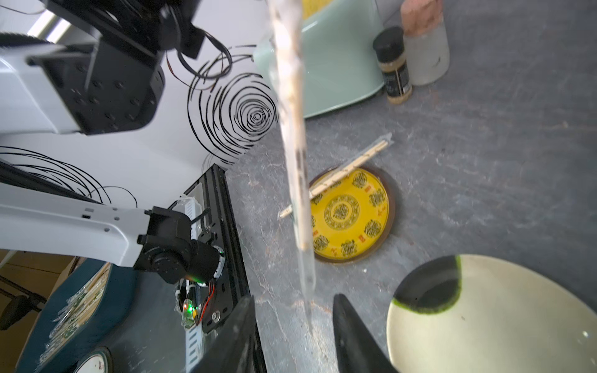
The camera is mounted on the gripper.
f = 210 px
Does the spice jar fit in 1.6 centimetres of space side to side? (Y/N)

N

